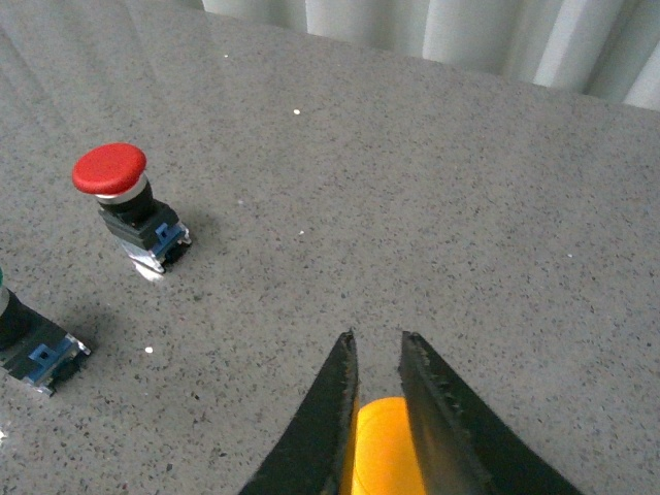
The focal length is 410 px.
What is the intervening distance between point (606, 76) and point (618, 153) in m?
0.120

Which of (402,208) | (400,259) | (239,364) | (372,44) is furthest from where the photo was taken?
(372,44)

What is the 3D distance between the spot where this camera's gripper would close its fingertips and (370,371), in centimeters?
12.8

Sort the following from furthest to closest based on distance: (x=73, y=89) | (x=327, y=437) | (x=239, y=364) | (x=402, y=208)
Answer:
(x=73, y=89), (x=402, y=208), (x=239, y=364), (x=327, y=437)

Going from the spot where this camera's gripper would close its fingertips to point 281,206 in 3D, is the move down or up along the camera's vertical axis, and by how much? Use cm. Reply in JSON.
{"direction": "up", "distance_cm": 5.6}

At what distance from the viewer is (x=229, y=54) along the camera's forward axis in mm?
440

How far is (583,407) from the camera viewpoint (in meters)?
0.205

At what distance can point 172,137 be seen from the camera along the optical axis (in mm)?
354

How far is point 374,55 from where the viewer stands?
42.6 centimetres

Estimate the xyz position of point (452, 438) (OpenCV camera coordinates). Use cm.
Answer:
(2.0, 3.1, 6.8)

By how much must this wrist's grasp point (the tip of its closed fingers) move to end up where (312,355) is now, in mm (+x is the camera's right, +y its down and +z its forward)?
(-18, 35, 127)

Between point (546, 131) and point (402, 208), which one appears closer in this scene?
point (402, 208)

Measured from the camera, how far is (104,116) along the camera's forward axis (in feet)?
1.243

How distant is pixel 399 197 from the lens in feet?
0.983

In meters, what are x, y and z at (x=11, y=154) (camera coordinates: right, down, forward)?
(-0.273, -0.084, 0.349)

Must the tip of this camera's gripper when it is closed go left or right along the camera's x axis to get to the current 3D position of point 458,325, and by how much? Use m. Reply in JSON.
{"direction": "right", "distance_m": 0.066}

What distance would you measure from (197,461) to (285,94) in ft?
1.037

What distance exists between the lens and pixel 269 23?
514mm

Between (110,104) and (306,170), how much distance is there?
0.219m

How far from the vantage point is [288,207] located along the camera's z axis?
298 mm

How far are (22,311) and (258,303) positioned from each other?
0.117m

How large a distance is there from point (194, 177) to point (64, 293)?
122 millimetres

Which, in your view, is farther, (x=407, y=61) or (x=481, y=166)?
(x=407, y=61)

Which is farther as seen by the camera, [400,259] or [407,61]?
[407,61]

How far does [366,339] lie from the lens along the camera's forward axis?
0.762ft

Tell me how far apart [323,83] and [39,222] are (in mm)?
269

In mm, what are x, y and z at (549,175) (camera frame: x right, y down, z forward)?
(164, -57, 306)
